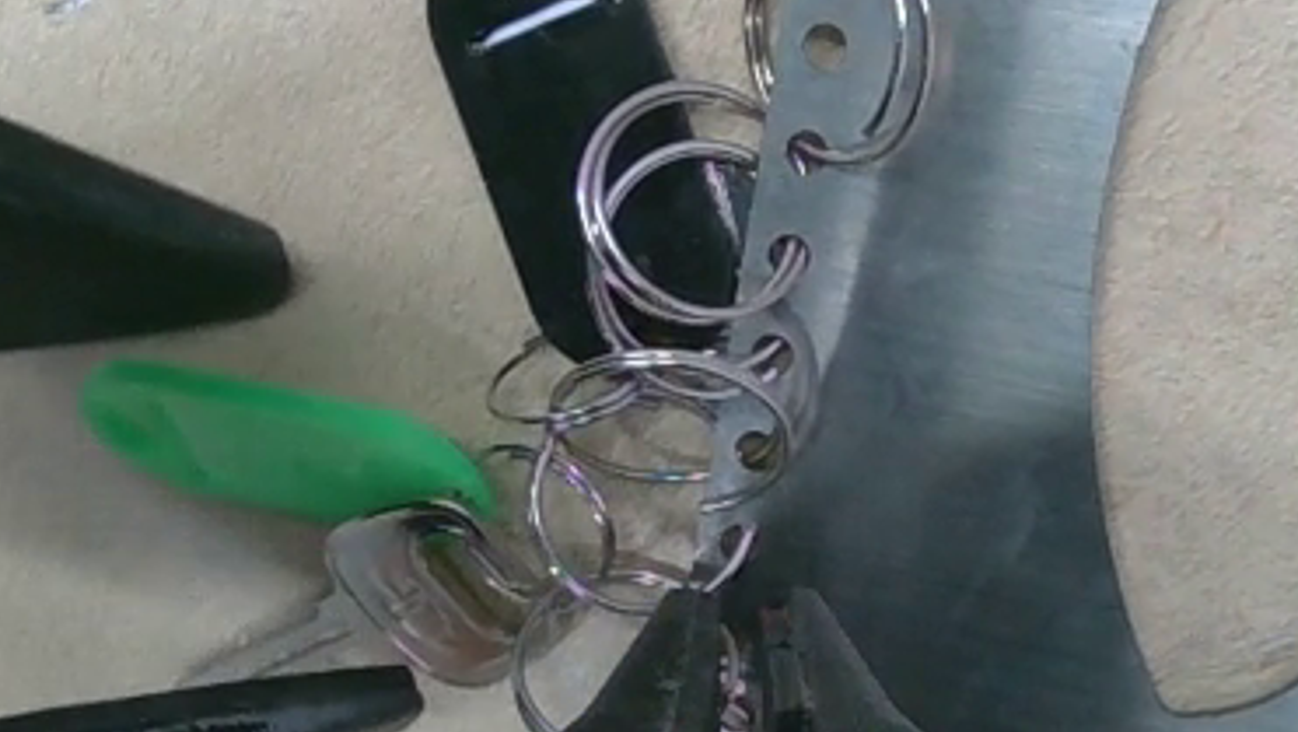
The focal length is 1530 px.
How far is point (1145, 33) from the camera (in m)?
0.138
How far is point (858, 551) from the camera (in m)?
0.154
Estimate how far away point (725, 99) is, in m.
0.148
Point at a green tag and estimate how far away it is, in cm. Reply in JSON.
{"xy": [288, 453], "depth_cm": 16.3}
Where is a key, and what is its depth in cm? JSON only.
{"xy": [425, 604], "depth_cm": 16.4}
